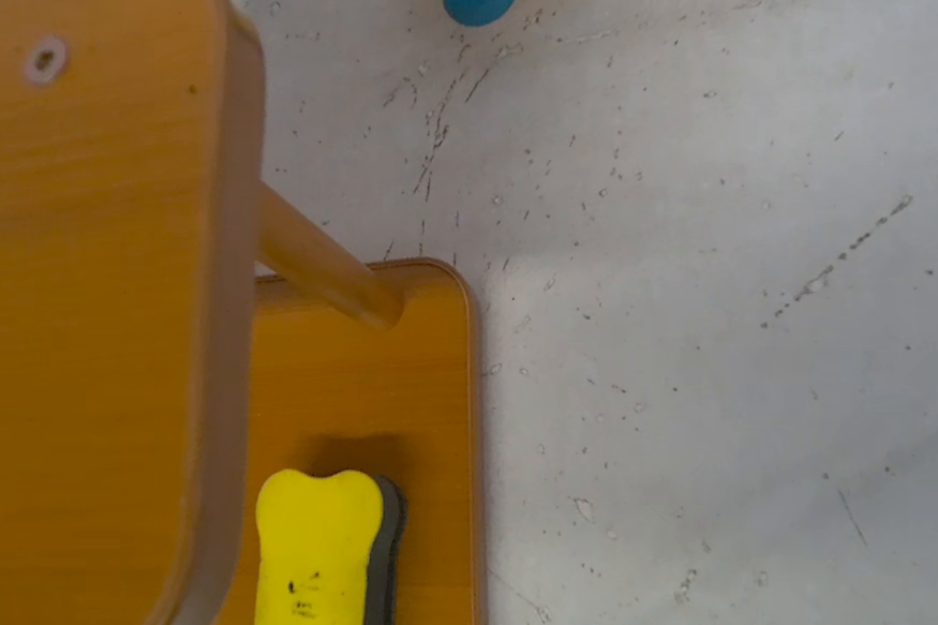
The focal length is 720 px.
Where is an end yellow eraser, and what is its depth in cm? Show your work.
Position in the image: (321, 601)
Edges: (255, 611), (395, 624)
Size in the image = √((395 - 255)² + (624 - 611)²) = 141 px
Real size ≈ 3.9 cm
Depth = focal length × real size / size in the image = 720 × 3.9 / 141 = 19.9 cm
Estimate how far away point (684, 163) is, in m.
0.229
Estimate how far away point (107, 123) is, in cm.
10.2
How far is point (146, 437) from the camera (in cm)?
8.9
